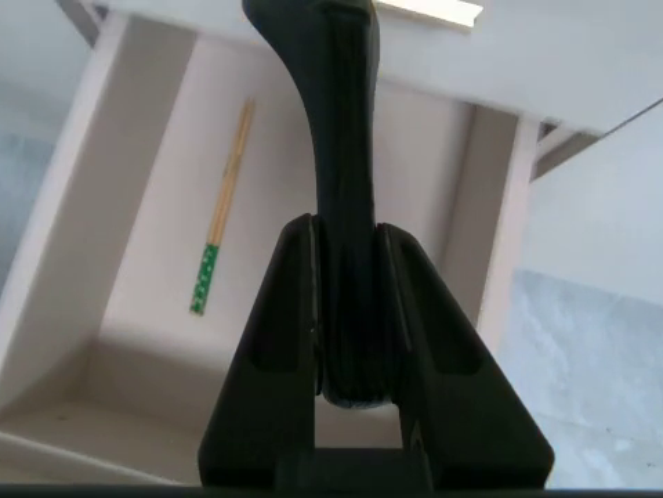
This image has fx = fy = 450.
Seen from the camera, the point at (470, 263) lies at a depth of 38 centimeters.
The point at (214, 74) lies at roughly 51 centimeters from the camera.
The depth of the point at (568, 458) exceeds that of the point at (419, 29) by 57 centimeters.
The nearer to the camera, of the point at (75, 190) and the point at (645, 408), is the point at (75, 190).
